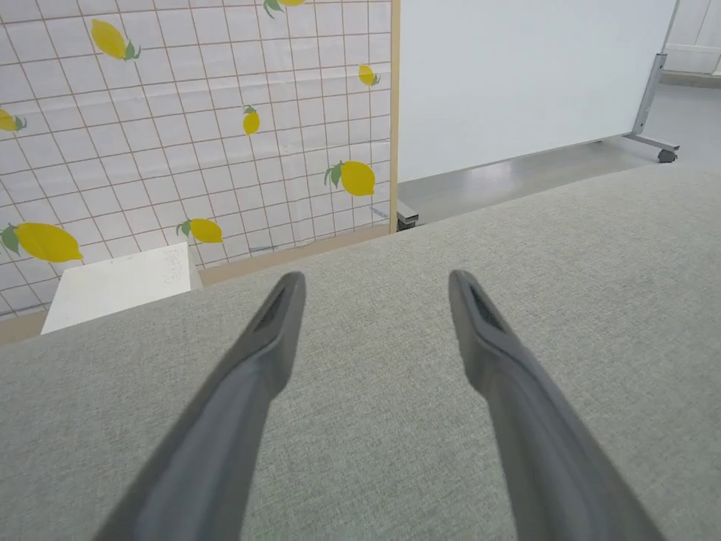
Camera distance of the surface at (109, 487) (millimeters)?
155
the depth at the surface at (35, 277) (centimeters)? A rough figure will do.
64
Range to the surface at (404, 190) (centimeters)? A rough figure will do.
112
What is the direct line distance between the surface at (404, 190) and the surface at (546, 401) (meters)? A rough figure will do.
1.09
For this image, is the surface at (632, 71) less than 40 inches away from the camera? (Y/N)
N
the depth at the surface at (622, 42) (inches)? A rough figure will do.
45
